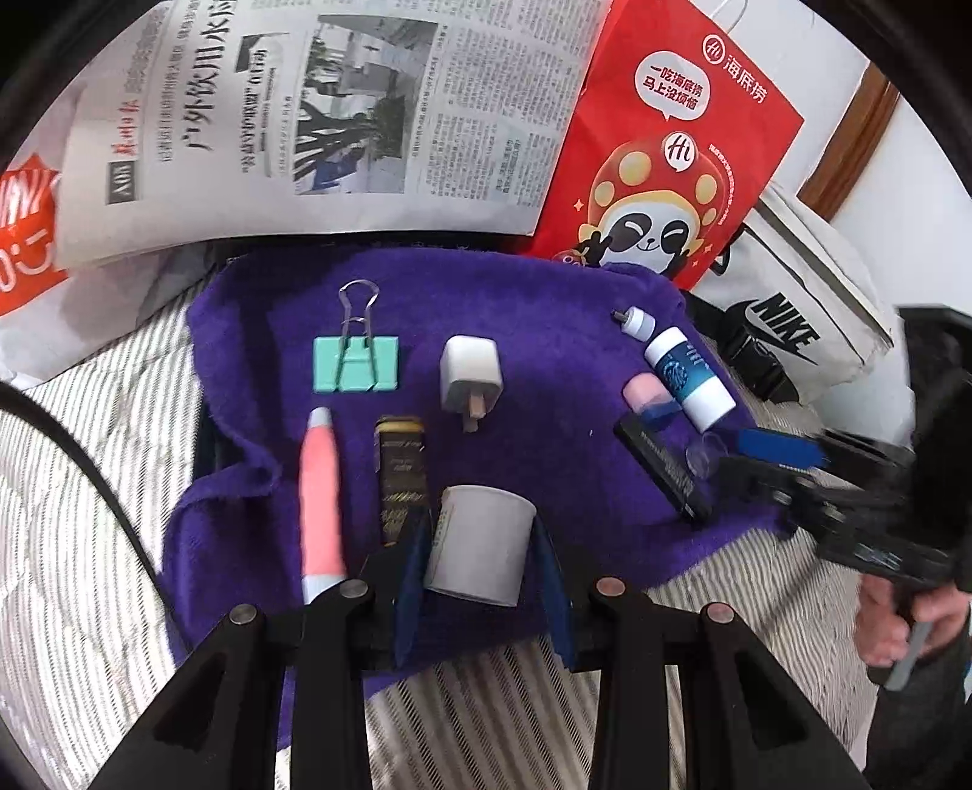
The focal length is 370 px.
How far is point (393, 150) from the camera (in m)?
0.151
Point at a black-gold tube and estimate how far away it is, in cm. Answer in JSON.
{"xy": [401, 474], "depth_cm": 15.4}
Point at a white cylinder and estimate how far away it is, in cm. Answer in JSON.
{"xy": [477, 553], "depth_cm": 9.8}
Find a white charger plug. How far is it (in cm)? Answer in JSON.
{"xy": [471, 374], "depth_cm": 17.4}
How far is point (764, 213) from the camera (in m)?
0.253
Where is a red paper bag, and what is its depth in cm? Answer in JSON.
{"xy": [669, 152], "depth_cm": 19.5}
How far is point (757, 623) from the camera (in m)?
0.171
